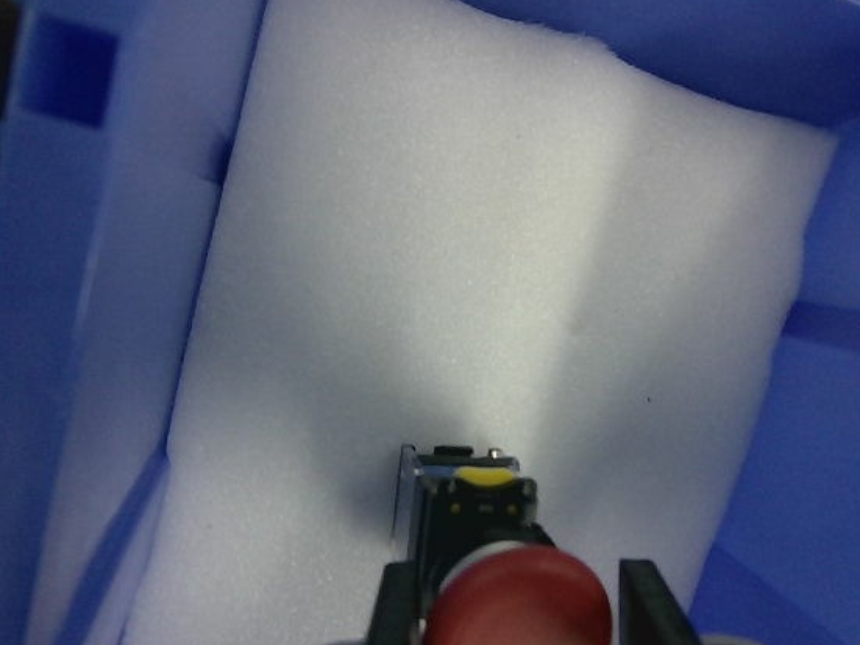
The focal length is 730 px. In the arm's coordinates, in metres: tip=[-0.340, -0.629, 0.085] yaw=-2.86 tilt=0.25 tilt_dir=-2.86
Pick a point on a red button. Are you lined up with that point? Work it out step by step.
Red button: at (518, 628)
Where the gripper would land: (518, 601)
Error right in the image ≈ -0.008 m
Error up in the image ≈ 0.008 m (as if seen from straight overhead; perspective puts the point's pixel below the landing spot)
Image right, in the arm's axes = (cos(yaw), sin(yaw)) = (cos(-2.86), sin(-2.86)) = (-0.961, -0.278)
Image up, in the arm's axes = (-sin(yaw), cos(yaw)) = (0.278, -0.961)
Move = error right × image right + error up × image up = -0.008 × (-0.961, -0.278) + 0.008 × (0.278, -0.961) = (0.010, -0.005) m
New position = tip + move = (-0.340, -0.629) + (0.010, -0.005) = (-0.330, -0.634) m
Length of the move = √(0.010² + (-0.005)²) = 0.011 m
Lined up (within 0.02 m)? 0.011 < 0.02, so yes
